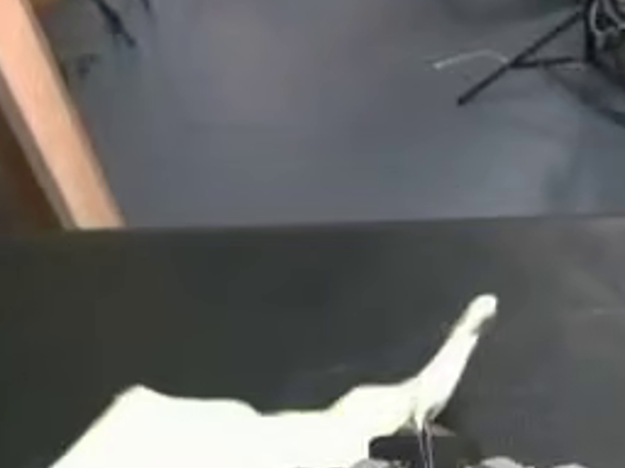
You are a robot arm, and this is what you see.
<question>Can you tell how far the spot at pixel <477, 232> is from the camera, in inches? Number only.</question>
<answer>15.0</answer>
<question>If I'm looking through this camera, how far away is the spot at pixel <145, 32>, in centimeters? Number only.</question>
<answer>334.4</answer>
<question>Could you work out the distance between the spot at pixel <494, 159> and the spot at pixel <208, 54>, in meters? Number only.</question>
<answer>1.394</answer>
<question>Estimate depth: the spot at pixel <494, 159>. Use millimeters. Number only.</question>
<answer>1986</answer>
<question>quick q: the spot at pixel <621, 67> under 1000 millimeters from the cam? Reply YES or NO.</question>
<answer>NO</answer>
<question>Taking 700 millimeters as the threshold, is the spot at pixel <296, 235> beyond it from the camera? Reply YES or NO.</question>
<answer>NO</answer>
